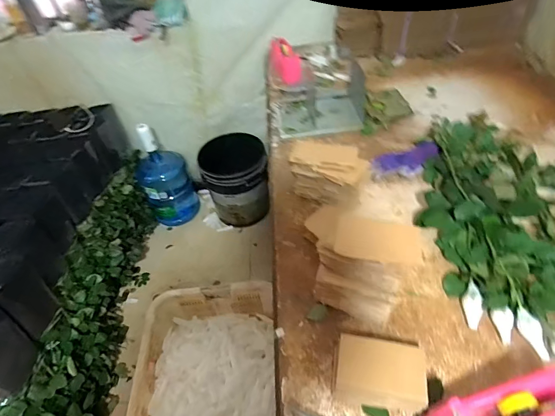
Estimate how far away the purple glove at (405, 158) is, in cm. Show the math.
Endpoints: (373, 172), (439, 151)
Real span ≈ 19.4 cm
Apparent span = √((439 - 373)² + (172 - 151)²) = 69 px
Focal length ≈ 350 px
Distance from the camera = focal length × real span / apparent span = 350 × 19.4 / 69 = 98.4 cm
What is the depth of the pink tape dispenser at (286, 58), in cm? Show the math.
Endpoints: (270, 42), (300, 81)
Real span ≈ 19.0 cm
Apparent span = √((300 - 270)² + (81 - 42)²) = 49 px
Distance from the camera = focal length × real span / apparent span = 350 × 19.0 / 49 = 135.7 cm
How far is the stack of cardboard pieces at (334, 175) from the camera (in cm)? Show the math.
Endpoints: (289, 163), (369, 164)
Real span ≈ 19.7 cm
Apparent span = √((369 - 289)² + (164 - 163)²) = 80 px
Distance from the camera = focal length × real span / apparent span = 350 × 19.7 / 80 = 86.2 cm
